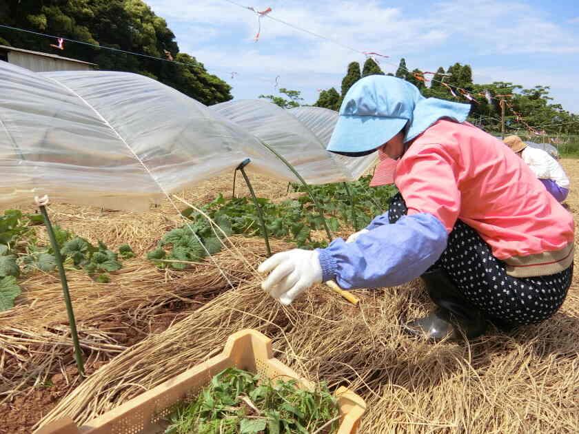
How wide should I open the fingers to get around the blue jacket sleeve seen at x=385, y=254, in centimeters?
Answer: Approximately 13.2cm
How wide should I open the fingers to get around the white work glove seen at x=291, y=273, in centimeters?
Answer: Approximately 10.0cm
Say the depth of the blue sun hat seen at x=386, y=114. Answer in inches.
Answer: Approximately 62.6in
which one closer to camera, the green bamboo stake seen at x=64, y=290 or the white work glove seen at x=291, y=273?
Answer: The white work glove
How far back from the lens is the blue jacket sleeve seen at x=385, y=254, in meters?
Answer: Approximately 1.326m
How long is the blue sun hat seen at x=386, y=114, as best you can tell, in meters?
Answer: Approximately 0.362m
